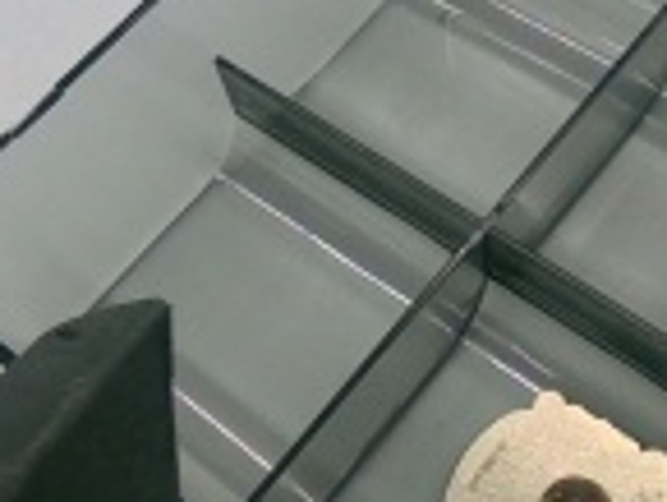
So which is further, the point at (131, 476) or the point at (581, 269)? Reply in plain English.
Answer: The point at (581, 269) is further.
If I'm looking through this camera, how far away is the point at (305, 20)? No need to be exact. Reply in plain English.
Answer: It's 196 millimetres away.
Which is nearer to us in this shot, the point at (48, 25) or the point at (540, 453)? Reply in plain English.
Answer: the point at (540, 453)
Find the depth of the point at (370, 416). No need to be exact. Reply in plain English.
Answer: Approximately 158 millimetres.
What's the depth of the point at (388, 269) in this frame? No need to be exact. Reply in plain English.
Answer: About 182 millimetres.
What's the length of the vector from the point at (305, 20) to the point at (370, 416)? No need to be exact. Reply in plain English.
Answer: Close to 80 millimetres.
